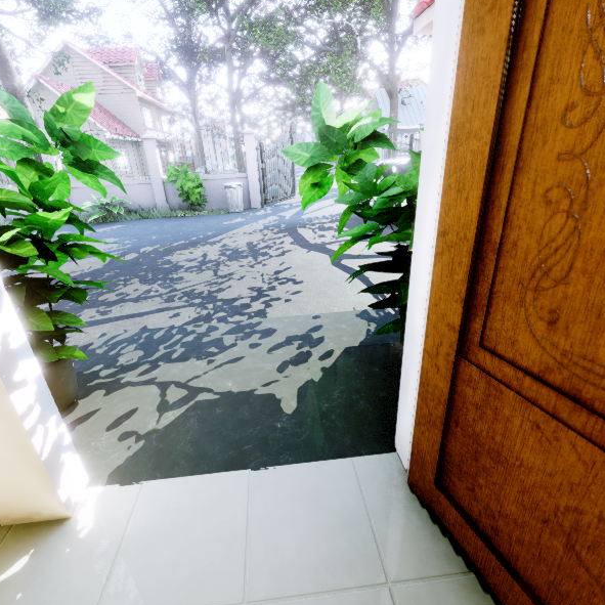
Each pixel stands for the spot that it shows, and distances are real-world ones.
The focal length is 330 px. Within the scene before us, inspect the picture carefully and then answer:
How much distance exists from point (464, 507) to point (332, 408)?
2.81 ft

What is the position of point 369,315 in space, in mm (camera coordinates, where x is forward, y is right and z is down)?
(3433, 687, 136)

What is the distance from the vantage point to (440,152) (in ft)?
3.29

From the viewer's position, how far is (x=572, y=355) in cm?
76

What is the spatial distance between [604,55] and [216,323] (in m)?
3.23

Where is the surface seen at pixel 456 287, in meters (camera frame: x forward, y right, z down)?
(1.00, 0.46, -0.05)

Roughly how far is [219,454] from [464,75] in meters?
1.80

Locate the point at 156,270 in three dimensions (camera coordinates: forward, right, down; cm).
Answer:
(565, -257, -56)

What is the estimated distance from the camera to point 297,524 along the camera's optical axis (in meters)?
1.35

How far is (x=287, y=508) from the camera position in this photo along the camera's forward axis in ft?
4.63

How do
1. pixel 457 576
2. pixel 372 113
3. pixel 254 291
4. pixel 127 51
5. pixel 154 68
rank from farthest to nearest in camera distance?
pixel 154 68
pixel 127 51
pixel 254 291
pixel 372 113
pixel 457 576

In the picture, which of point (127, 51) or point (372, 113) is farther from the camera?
point (127, 51)

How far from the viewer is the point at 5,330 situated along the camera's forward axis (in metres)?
1.14

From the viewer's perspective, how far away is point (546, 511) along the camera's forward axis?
89 centimetres

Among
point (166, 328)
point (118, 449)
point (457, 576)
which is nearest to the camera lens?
point (457, 576)

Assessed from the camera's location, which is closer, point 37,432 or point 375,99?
point 37,432

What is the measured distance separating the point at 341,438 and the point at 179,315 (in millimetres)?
2865

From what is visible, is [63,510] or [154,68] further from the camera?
[154,68]

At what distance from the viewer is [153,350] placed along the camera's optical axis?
2.98 m

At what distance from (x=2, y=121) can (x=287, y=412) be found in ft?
7.36

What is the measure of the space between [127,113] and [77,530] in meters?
30.1

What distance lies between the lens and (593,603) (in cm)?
82

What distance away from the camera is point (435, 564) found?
1210mm
